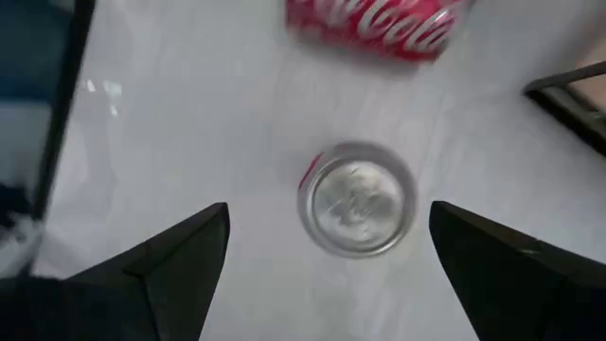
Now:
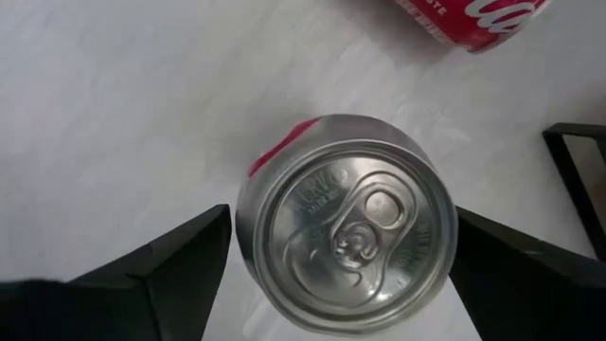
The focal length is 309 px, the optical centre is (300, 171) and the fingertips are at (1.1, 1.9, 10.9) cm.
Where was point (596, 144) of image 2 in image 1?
[563, 89]
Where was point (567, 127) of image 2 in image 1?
[541, 81]
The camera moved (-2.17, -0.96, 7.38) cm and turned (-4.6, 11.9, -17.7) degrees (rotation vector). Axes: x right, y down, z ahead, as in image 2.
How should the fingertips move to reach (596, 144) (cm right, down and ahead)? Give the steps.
In image 1: (563, 89)
Lens distortion: small
Without the rotation = (563, 89) rotated by (4.6, -11.9, 17.7) degrees = (485, 141)
Parallax in x = 485 - 596 = -111 px
Pixels from centre = 485 - 300 = 185 px
Depth = (focal length * move right - pixels from centre * move ahead) / parallax = (309 * (-2.17) - 185 * 7.38) / (-111) = (-670.53 - 1365.3) / (-111) = -2035.83 / (-111) = 18.3 cm
Right of the camera ~ 17.7 cm
Down from the camera ~ -1.6 cm
From the fingertips = (right, down, depth) - fingertips = (17.7, -1.6, 18.3) - (1.1, 1.9, 10.9) = (16.6, -3.5, 7.4) cm
Between the fingers? no
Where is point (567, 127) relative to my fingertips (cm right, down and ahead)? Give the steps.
In image 1: (541, 81)
Lens distortion: small
Without the rotation = (541, 81) rotated by (4.6, -11.9, 17.7) degrees = (471, 128)
Parallax in x = 471 - 567 = -96 px
Pixels from centre = 471 - 300 = 171 px
Depth = (focal length * move right - pixels from centre * move ahead) / parallax = (309 * (-2.17) - 171 * 7.38) / (-96) = (-670.53 - 1261.98) / (-96) = -1932.51 / (-96) = 20.1 cm
Right of the camera ~ 17.6 cm
Down from the camera ~ -2.9 cm
From the fingertips = (right, down, depth) - fingertips = (17.6, -2.9, 20.1) - (1.1, 1.9, 10.9) = (16.5, -4.8, 9.2) cm
Between the fingers? no
